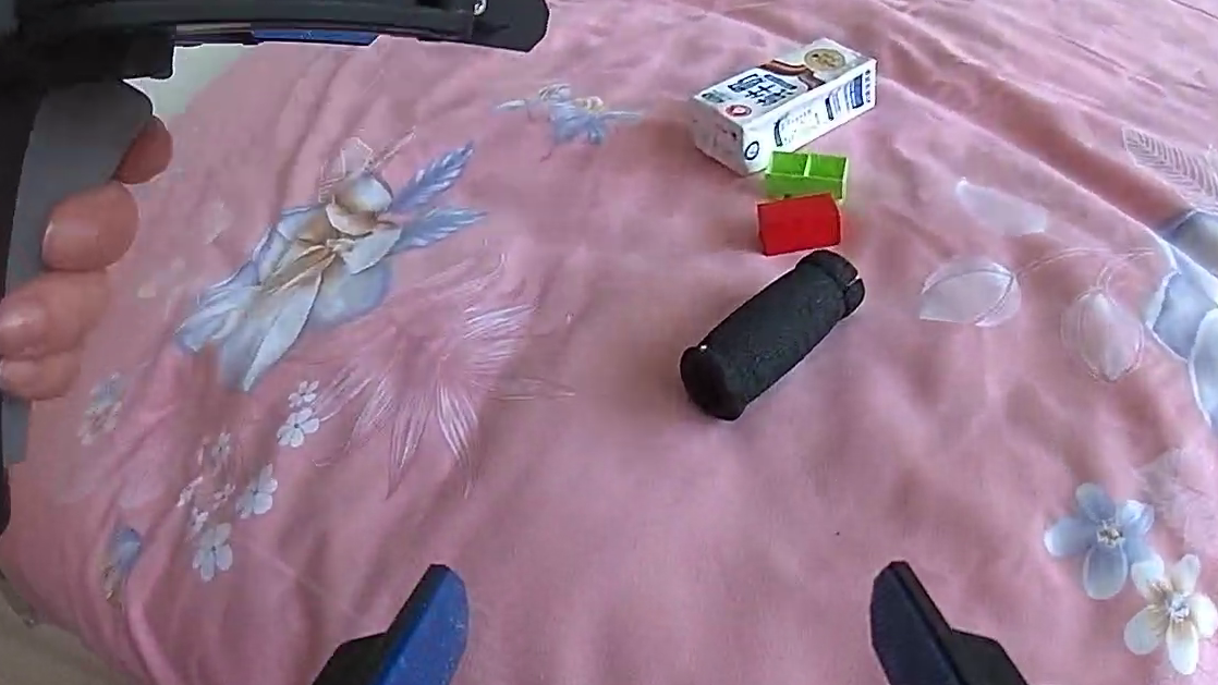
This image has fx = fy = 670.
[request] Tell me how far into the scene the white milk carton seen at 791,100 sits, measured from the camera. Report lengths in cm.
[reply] 35.5
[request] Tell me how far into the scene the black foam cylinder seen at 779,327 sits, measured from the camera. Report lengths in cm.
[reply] 26.1
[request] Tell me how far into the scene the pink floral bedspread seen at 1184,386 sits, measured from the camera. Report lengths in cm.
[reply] 22.8
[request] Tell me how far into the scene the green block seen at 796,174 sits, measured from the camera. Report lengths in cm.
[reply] 35.7
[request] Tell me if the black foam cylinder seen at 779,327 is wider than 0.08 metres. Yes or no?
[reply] no
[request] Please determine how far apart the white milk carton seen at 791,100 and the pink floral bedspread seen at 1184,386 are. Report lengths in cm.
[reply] 26.2
